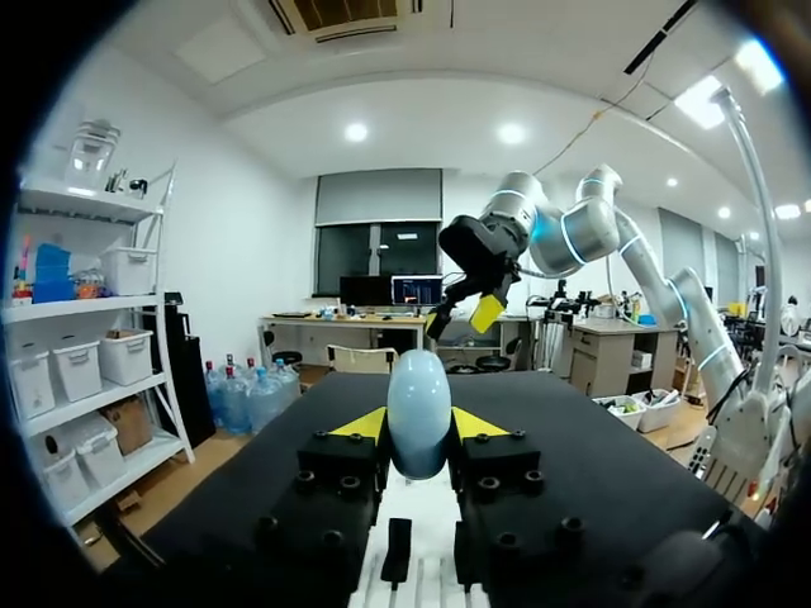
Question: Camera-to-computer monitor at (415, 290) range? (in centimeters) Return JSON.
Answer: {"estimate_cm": 281.3}

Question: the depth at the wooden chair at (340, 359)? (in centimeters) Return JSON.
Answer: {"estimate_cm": 153.9}

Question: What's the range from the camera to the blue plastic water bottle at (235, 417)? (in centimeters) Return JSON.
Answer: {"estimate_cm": 136.5}

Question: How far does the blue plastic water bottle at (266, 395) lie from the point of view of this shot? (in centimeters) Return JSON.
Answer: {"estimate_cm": 139.7}

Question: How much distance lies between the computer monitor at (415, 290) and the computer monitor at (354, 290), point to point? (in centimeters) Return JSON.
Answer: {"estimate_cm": 64.4}

